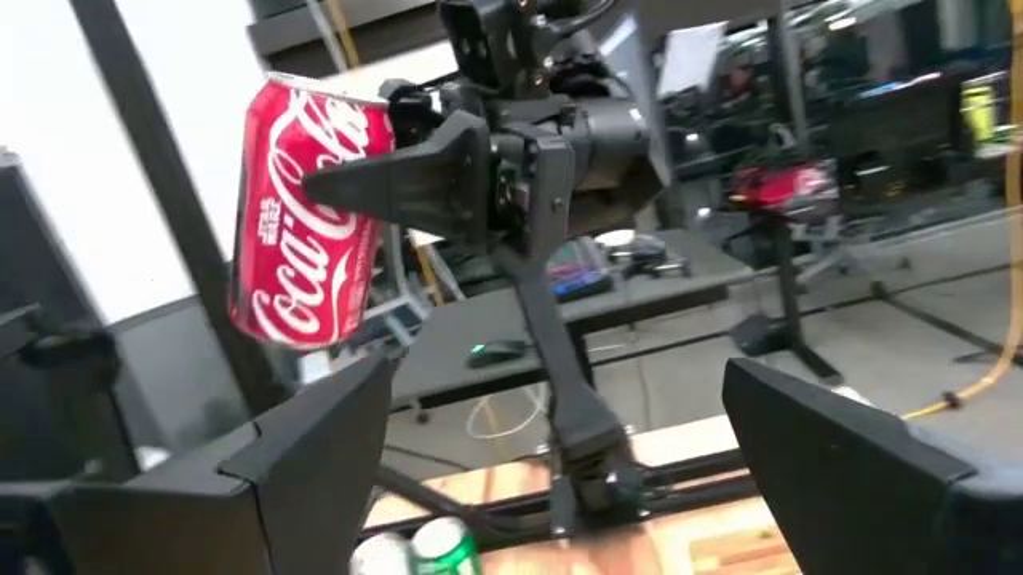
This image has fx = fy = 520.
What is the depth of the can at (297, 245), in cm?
24.7
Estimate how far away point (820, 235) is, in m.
3.18
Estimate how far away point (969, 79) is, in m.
1.89
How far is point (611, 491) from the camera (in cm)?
64.7
